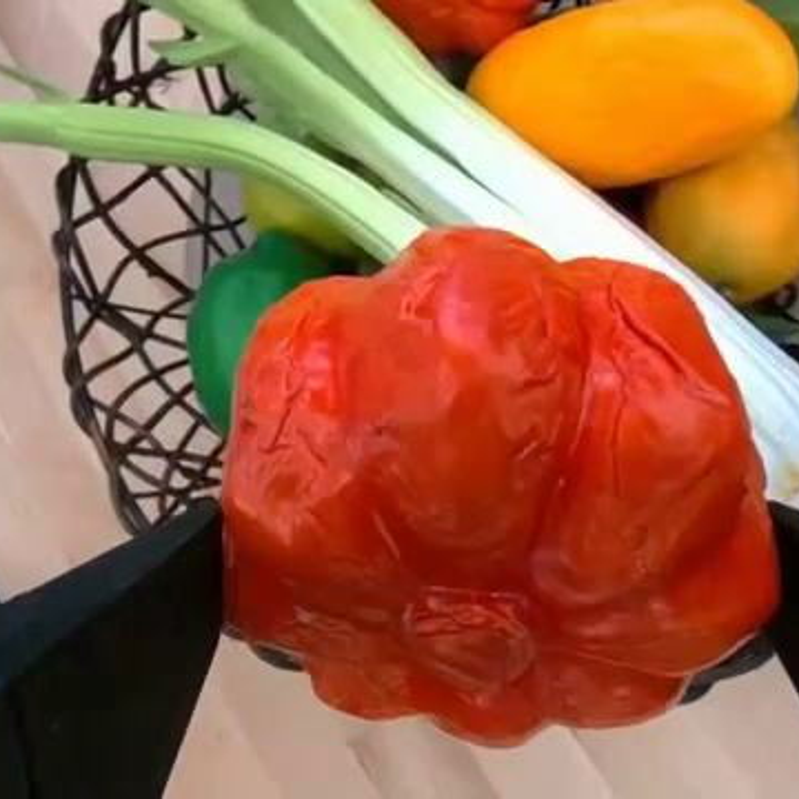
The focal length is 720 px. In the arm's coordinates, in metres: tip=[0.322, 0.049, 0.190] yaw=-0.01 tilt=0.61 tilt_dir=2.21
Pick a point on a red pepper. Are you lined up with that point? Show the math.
Red pepper: at (502, 553)
Spot straight below the gripper: (499, 530)
Error right in the picture ~ 0.009 m
Error up in the picture ~ -0.001 m
Picture right, in the arm's axes = (cos(yaw), sin(yaw)) = (cos(-0.01), sin(-0.01)) = (1.000, -0.010)
Picture up, in the arm's axes = (-sin(yaw), cos(yaw)) = (0.010, 1.000)
Move = error right * picture right + error up * picture up = 0.009 * (1.000, -0.010) + (-0.001) * (0.010, 1.000) = (0.009, -0.001) m
New position = tip + move = (0.322, 0.049) + (0.009, -0.001) = (0.331, 0.048) m
Length of the move = sqrt(0.009**2 + (-0.001)**2) = 0.009 m
Lined up (within 0.02 m)? 0.009 < 0.02, so yes
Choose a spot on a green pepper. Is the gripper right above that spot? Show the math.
Green pepper: at (254, 276)
Spot straight below the gripper: (499, 530)
Error right in the picture ~ -0.124 m
Error up in the picture ~ 0.083 m
Picture right, in the arm's axes = (cos(yaw), sin(yaw)) = (cos(-0.01), sin(-0.01)) = (1.000, -0.010)
Picture up, in the arm's axes = (-sin(yaw), cos(yaw)) = (0.010, 1.000)
Move = error right * picture right + error up * picture up = -0.124 * (1.000, -0.010) + 0.083 * (0.010, 1.000) = (-0.123, 0.084) m
New position = tip + move = (0.322, 0.049) + (-0.123, 0.084) = (0.199, 0.133) m
Length of the move = sqrt((-0.123)**2 + 0.084**2) = 0.149 m
Lined up (within 0.02 m)? 0.149 >= 0.02, so no
